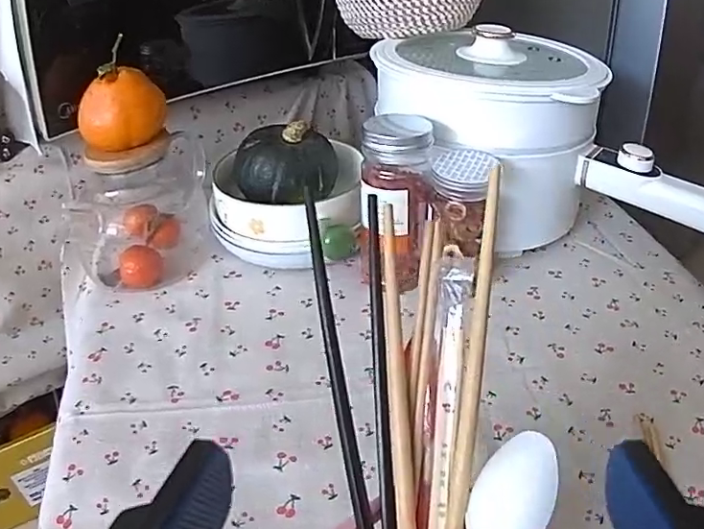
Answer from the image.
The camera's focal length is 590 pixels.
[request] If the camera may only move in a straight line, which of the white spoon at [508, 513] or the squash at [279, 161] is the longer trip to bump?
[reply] the squash
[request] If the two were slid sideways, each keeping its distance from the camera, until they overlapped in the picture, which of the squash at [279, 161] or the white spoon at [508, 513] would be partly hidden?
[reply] the squash
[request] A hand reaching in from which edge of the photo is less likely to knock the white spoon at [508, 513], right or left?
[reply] left
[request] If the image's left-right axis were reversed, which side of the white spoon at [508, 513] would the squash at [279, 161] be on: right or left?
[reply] right
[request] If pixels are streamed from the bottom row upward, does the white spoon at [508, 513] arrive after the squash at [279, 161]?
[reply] no
